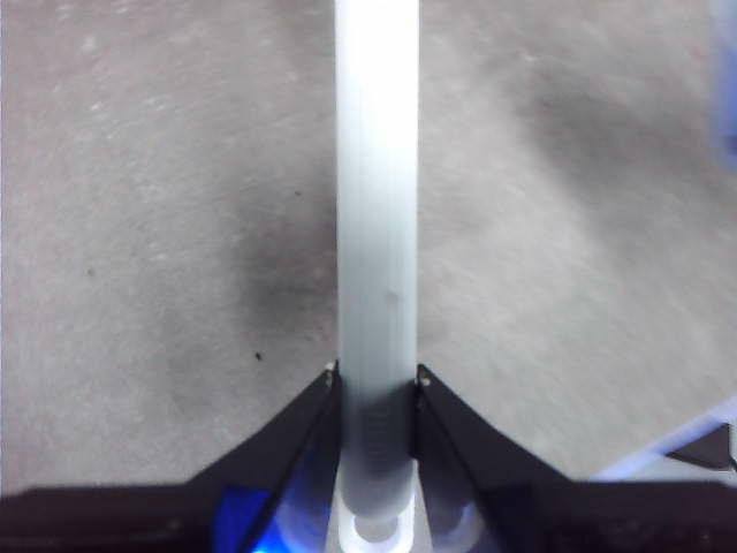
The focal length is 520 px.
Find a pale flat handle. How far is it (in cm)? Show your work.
Position in the image: (377, 230)
Edge pixels: (337, 276), (416, 276)
Span in pixels = 416 - 337 = 79 px
Actual span ~ 1.7 cm
Depth = focal length * actual span / span in pixels = 520 * 1.7 / 79 = 11.2 cm
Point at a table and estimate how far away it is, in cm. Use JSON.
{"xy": [139, 207], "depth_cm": 36.1}
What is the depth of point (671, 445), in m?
0.33
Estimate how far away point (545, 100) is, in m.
0.43
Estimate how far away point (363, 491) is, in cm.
11.6
